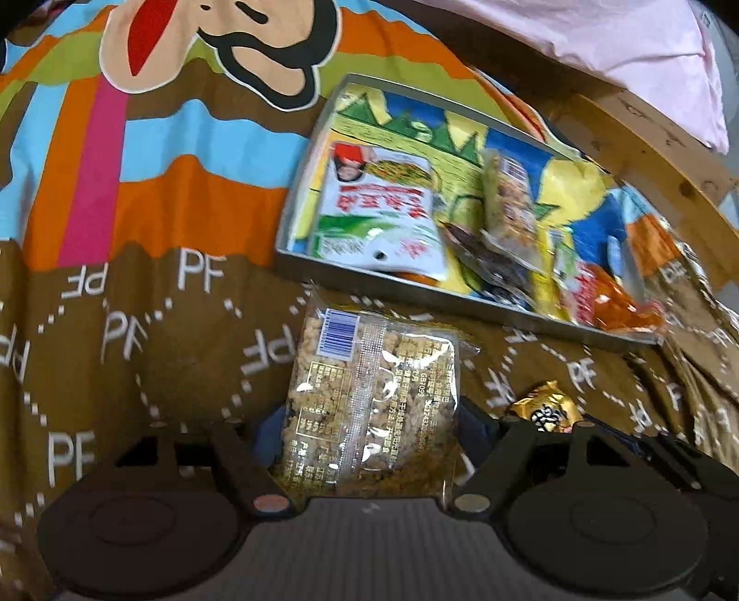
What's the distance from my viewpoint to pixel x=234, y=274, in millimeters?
about 196 mm
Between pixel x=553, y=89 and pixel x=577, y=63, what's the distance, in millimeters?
about 121 mm
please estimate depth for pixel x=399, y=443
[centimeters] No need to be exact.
about 13 cm
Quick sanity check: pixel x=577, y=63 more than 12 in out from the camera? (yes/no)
yes
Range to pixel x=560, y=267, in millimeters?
about 259 mm
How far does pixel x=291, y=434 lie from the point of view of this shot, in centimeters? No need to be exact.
about 13 cm
